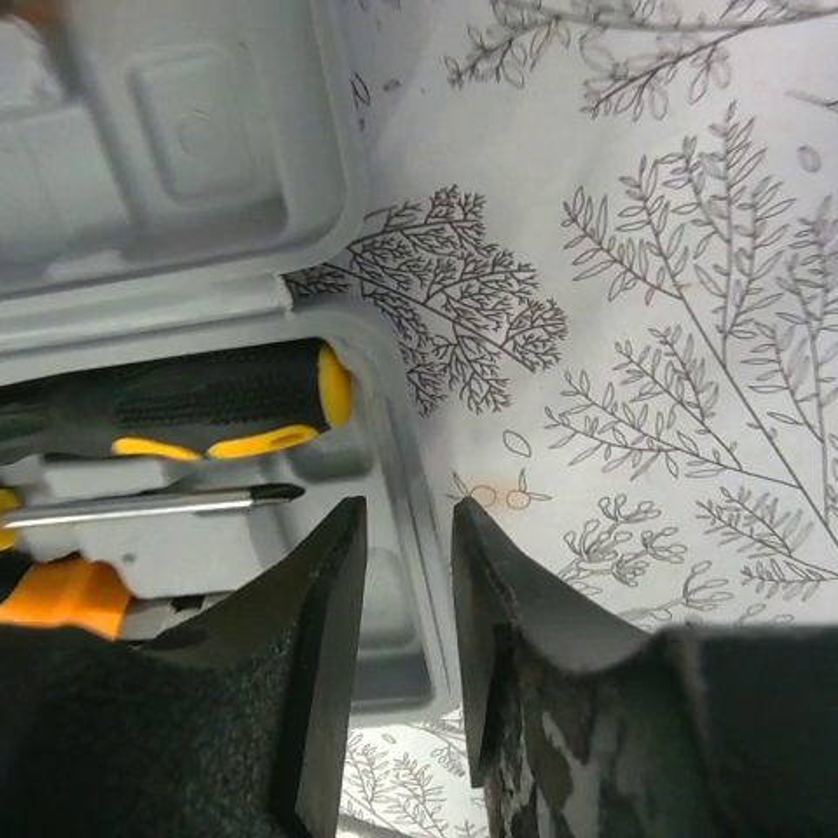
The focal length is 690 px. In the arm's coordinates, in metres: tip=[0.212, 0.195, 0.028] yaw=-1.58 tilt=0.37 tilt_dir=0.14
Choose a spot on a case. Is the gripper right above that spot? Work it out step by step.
Case: at (123, 222)
Where the gripper would land: (409, 500)
Gap right in the picture: about -0.056 m
Gap up in the picture: about 0.058 m
Picture right, in the arm's axes = (cos(yaw), sin(yaw)) = (cos(-1.58), sin(-1.58)) = (-0.009, -1.000)
Picture up, in the arm's axes = (-sin(yaw), cos(yaw)) = (1.000, -0.009)
Move = gap right * picture right + gap up * picture up = -0.056 * (-0.009, -1.000) + 0.058 * (1.000, -0.009) = (0.059, 0.055) m
Target = tip + move = (0.212, 0.195) + (0.059, 0.055) = (0.271, 0.250) m
Distance to move = sqrt(0.059^2 + 0.055^2) = 0.081 m
Lined up (within 0.02 m)? 0.081 >= 0.02, so no
